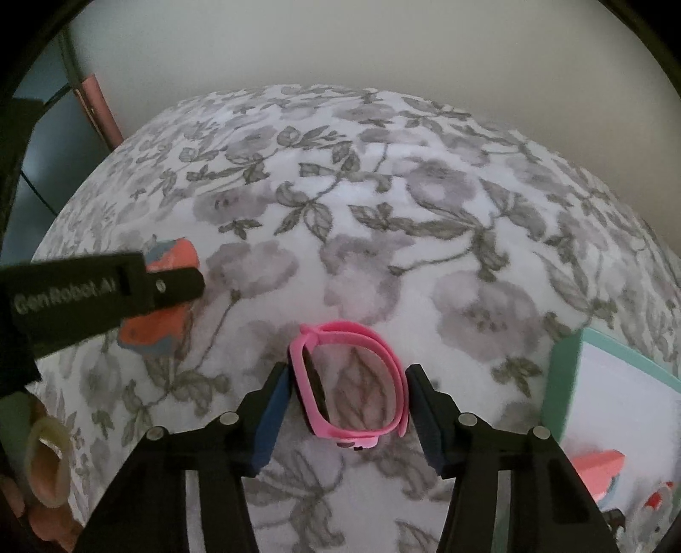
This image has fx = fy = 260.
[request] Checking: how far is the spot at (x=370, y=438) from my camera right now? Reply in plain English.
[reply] The scene depth at the spot at (x=370, y=438) is 11.1 cm.
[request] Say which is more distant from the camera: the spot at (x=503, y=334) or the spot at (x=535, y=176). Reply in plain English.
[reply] When the spot at (x=503, y=334) and the spot at (x=535, y=176) are compared by camera distance, the farther is the spot at (x=535, y=176).
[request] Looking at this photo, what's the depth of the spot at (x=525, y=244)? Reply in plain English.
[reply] Judging by eye, the spot at (x=525, y=244) is 16.1 cm from the camera.
